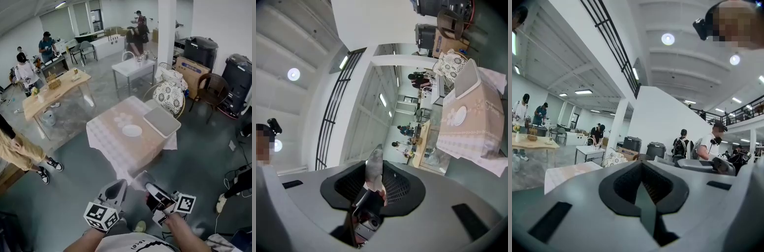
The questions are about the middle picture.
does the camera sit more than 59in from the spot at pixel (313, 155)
yes
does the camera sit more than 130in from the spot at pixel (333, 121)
no
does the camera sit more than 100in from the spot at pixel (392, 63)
no
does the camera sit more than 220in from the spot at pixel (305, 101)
no
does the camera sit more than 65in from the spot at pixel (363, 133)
yes
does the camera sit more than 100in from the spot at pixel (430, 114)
yes
